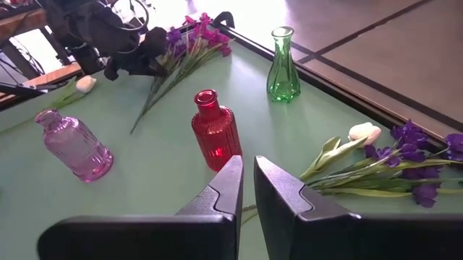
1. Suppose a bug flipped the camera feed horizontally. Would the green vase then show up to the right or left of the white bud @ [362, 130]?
Right.
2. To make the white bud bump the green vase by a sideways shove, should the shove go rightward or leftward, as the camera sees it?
Leftward.
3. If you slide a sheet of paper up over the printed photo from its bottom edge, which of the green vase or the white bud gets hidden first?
The white bud.
